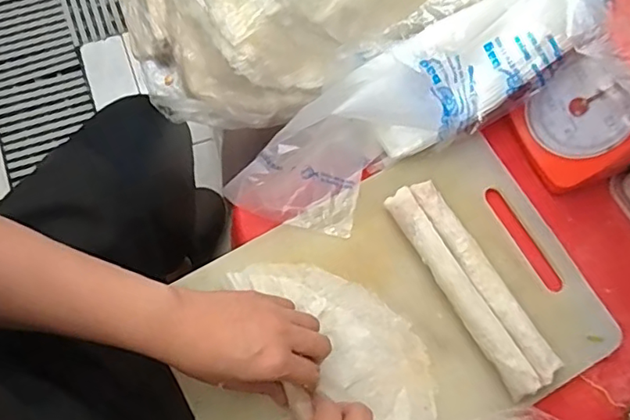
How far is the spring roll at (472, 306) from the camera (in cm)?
52.8
